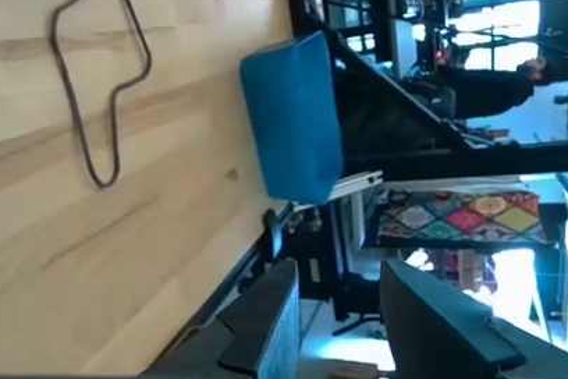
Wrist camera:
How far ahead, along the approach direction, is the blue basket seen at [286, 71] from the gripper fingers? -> The blue basket seen at [286, 71] is 388 mm ahead.
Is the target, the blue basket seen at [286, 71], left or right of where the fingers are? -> That's left.
